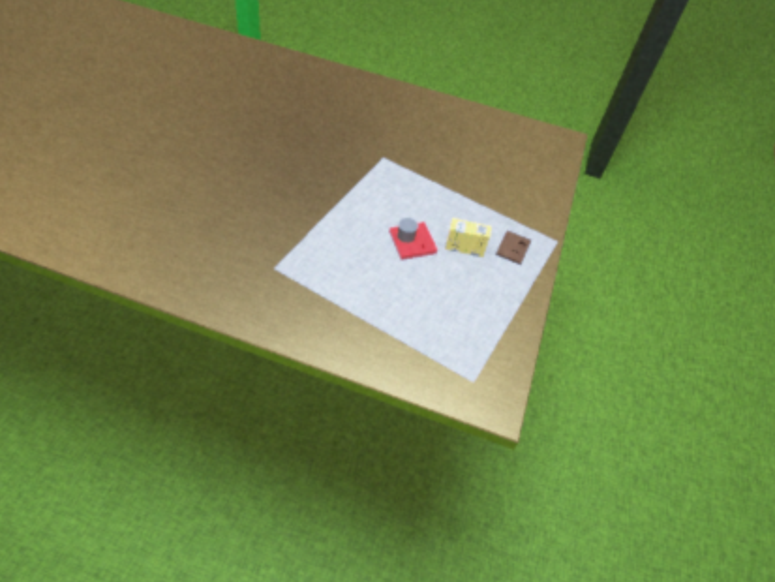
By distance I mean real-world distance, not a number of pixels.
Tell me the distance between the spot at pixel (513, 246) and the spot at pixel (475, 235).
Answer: 9.3 centimeters
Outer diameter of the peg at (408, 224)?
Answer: 3.4 centimeters
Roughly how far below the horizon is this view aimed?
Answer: 52 deg
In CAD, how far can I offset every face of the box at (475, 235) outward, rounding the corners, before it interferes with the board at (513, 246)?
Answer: 2.0 centimeters
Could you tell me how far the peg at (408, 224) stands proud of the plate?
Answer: 3.0 centimeters
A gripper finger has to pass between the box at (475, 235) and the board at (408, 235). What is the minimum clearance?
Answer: 1.7 centimeters
